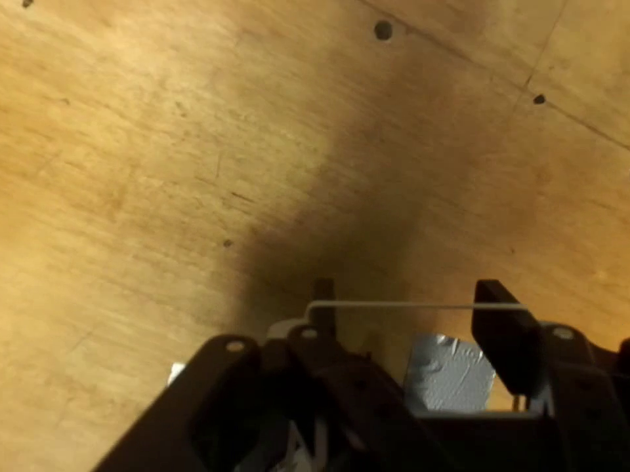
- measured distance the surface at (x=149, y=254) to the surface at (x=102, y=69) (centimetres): 8.8
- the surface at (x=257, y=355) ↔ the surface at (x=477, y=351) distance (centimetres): 17.5
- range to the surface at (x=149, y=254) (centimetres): 23.1
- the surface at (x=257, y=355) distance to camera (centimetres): 11.4
